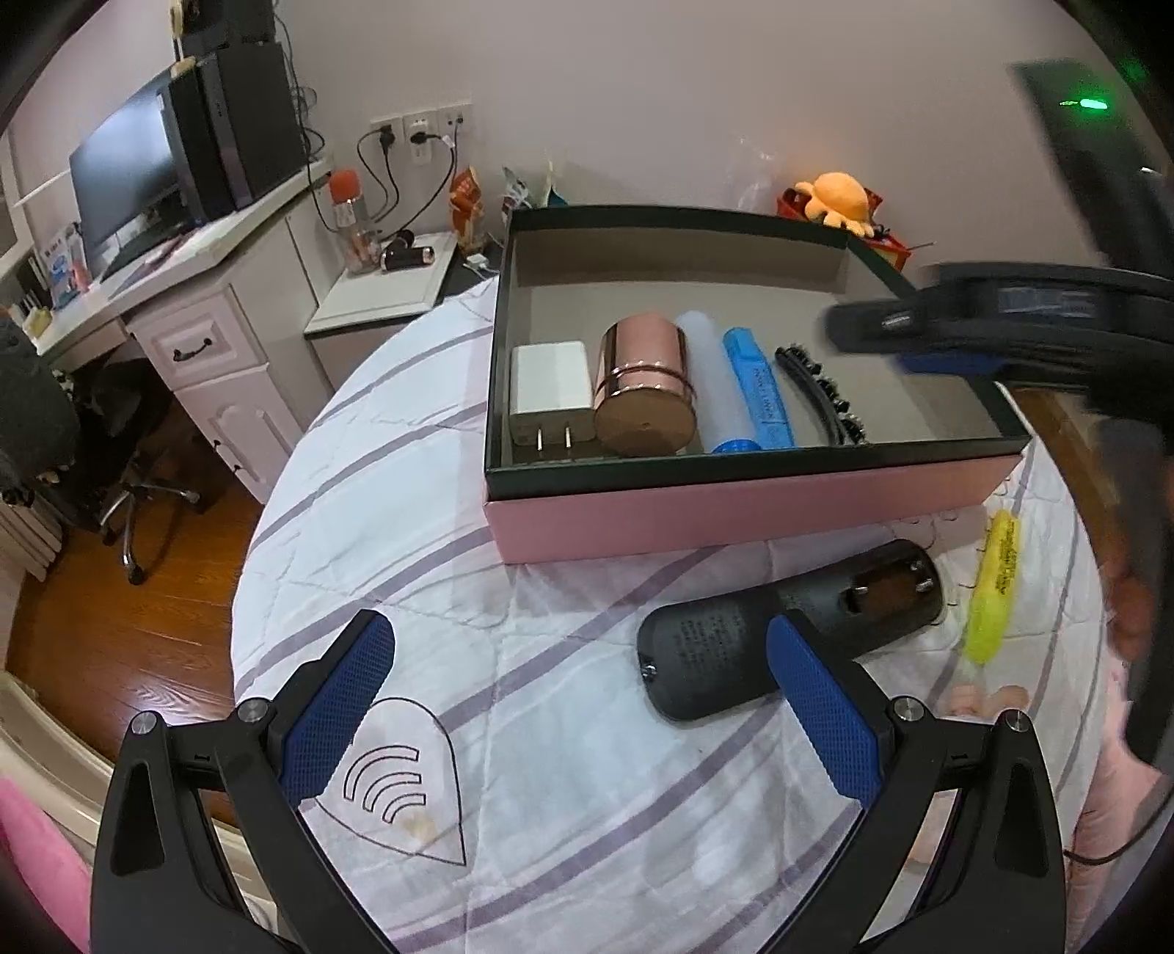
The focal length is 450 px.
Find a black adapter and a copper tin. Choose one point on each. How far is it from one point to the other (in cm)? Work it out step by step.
Black adapter: pixel (387, 137), depth ≈ 76.1 cm
Copper tin: pixel (645, 393), depth ≈ 17.8 cm
Gap in the image plane ≈ 91.2 cm
Depth gap = 76.1 - 17.8 = 58.3 cm
Straight-line distance = sqrt(gap in the image plane^2 + depth gap^2) = sqrt(91.2^2 + 58.3^2) = 108.2 cm
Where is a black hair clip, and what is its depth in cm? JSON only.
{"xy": [821, 395], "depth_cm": 21.9}
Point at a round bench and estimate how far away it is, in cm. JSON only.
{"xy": [456, 557], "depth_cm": 18.1}
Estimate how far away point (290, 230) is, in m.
0.684
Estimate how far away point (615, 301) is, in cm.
29.0
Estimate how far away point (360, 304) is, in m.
0.824
